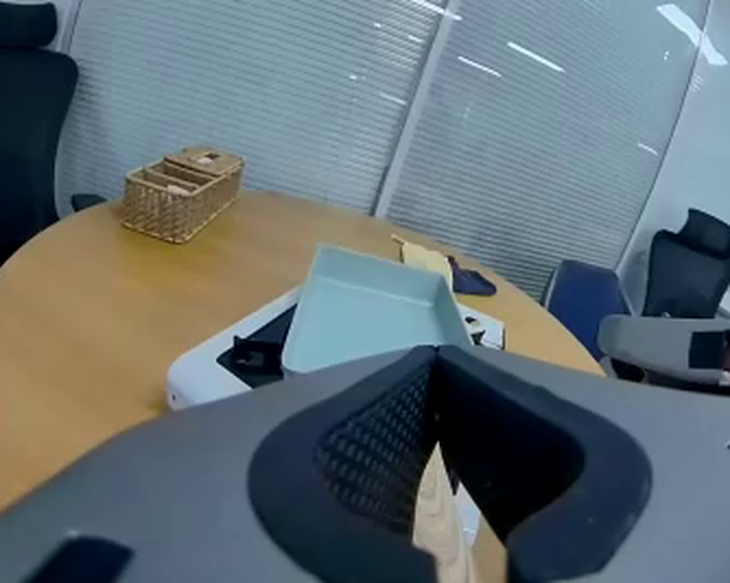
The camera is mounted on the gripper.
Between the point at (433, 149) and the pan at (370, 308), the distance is twenty-seven inches.
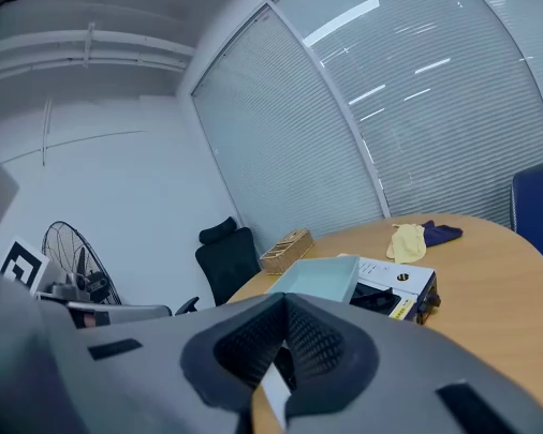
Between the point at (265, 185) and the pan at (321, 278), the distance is thirty-three inches.
